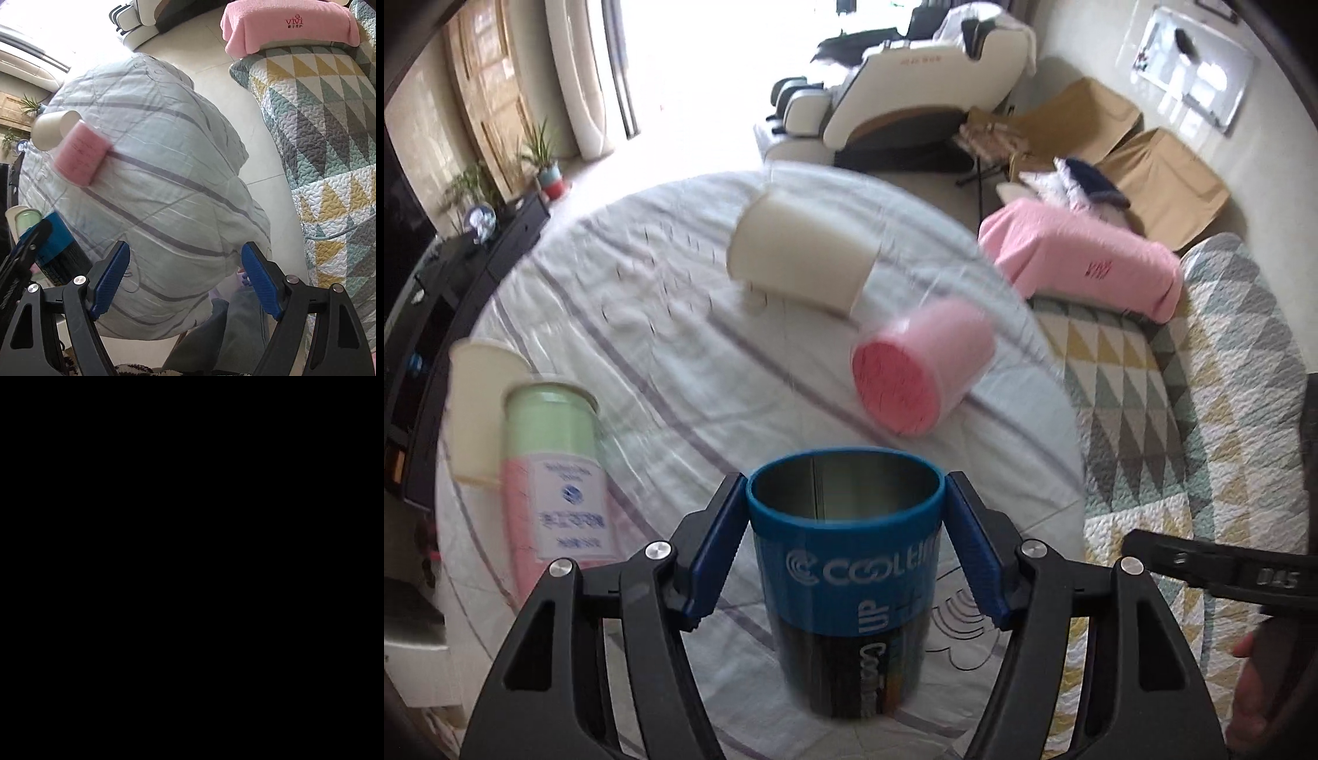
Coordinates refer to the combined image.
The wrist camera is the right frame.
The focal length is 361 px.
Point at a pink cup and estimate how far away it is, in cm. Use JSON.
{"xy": [921, 374], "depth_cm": 17.0}
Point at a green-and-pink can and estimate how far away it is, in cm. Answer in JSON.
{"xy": [554, 468], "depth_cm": 12.8}
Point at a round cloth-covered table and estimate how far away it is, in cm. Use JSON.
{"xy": [629, 305], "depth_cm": 24.1}
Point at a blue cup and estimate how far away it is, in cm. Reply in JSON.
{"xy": [846, 561], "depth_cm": 8.3}
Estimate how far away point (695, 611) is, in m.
0.06
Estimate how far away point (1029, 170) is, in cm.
102.4
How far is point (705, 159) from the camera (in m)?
1.60
